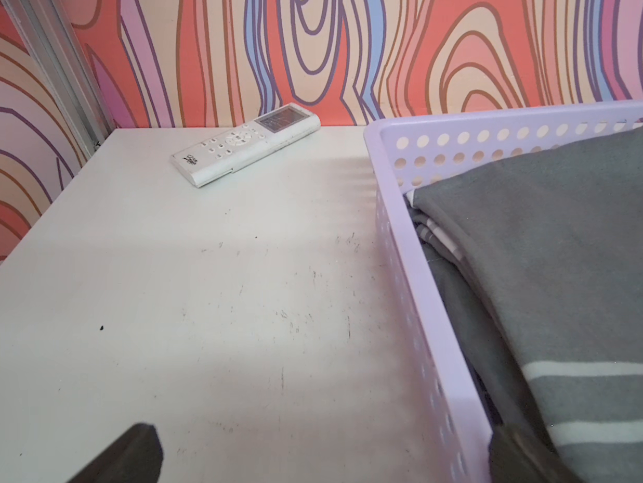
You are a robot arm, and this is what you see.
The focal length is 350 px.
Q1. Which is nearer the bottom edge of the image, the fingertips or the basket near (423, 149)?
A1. The fingertips are nearer the bottom of the image than the basket near (423, 149).

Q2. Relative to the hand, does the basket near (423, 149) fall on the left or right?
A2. Right, that's it.

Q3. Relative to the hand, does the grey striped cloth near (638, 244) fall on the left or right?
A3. Right, that's it.

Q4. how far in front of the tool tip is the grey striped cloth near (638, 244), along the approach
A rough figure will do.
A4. 4 in or so.

